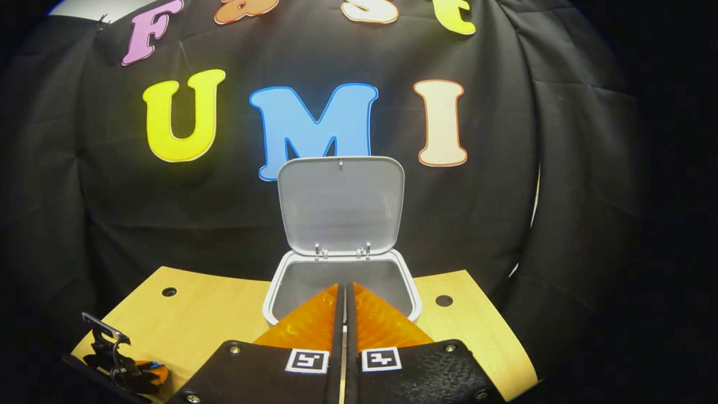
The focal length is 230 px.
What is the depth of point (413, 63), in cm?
56.6
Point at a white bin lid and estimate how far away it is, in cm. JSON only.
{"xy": [340, 191], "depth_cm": 35.3}
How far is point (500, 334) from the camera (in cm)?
38.3
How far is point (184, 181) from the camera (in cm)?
59.1
